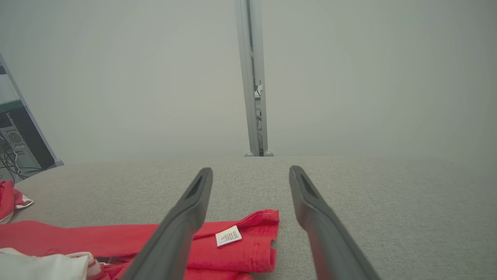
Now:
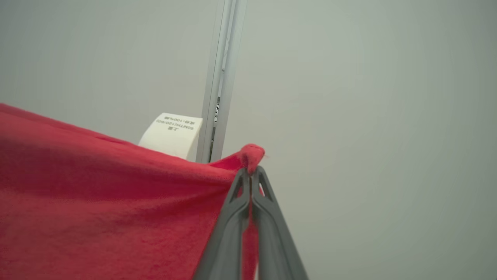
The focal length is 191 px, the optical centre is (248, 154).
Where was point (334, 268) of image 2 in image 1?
[373, 106]
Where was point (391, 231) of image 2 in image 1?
[425, 51]
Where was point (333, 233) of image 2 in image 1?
[368, 71]
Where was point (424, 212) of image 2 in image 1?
[456, 22]
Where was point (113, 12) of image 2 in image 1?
out of view
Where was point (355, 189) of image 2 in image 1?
[385, 17]
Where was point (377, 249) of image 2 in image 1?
[413, 74]
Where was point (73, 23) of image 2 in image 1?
out of view
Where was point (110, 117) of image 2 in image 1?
[129, 28]
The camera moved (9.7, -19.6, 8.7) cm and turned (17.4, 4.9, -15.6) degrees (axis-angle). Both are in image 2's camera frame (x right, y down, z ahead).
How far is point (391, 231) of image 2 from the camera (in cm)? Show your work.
Match in image 1: (425, 51)
Lens distortion: too large to triangulate
Depth ≈ 52.7 cm
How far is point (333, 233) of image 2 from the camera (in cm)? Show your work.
Match in image 1: (368, 71)
Lens distortion: small
With the camera's turn undone = (368, 71) rotated by (-17.4, -4.9, 15.6) degrees = (349, 164)
Parallax in y = 164 − 233 = -69 px
Pixels from centre = 164 − 154 = 10 px
Depth = (focal length × move down − pixels from centre × move ahead) ÷ parallax = (191 × (-19.6) − 10 × 8.7) ÷ (-69) = (-3743.6 − 87) ÷ (-69) = -3830.6 ÷ (-69) = 55.5 cm
